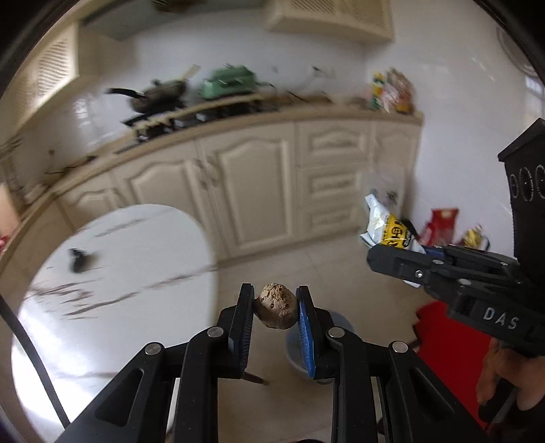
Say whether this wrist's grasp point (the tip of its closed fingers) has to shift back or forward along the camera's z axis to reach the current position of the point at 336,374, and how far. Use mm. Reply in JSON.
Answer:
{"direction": "back", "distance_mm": 68}

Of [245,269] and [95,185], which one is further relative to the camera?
[245,269]

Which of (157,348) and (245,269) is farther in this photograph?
(245,269)

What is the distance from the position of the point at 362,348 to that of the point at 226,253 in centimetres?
117.0

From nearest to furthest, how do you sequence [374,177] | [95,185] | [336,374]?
1. [336,374]
2. [95,185]
3. [374,177]

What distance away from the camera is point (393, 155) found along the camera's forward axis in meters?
1.061

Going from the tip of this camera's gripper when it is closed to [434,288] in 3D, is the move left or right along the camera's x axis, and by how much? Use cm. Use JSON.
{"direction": "right", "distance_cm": 14.0}

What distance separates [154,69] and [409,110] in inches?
63.87

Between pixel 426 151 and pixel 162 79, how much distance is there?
1721mm

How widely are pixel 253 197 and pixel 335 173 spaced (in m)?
0.433

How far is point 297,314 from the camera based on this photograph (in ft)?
0.342

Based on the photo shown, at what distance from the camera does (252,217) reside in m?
1.094

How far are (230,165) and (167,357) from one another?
90.1cm

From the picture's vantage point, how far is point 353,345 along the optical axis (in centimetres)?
6.7

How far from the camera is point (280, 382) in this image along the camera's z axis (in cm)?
76.1

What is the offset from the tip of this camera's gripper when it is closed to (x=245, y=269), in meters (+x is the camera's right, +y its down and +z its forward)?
(-0.145, 0.192, 1.149)

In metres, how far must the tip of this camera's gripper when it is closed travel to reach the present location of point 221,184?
0.870

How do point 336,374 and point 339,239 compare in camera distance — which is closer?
point 336,374

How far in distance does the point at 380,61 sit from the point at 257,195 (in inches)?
53.52

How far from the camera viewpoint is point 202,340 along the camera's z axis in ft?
0.235

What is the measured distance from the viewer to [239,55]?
1.018 meters

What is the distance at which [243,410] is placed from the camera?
66.5 centimetres

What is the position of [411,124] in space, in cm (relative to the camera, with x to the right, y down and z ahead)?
(82.9, -62.4, 95.2)

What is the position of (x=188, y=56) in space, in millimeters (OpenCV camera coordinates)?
(-503, -1070, 937)

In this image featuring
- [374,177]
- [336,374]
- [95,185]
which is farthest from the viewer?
[374,177]

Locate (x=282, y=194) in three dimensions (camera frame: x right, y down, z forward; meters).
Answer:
(0.063, -0.180, 1.057)

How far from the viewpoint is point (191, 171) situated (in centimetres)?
86.4
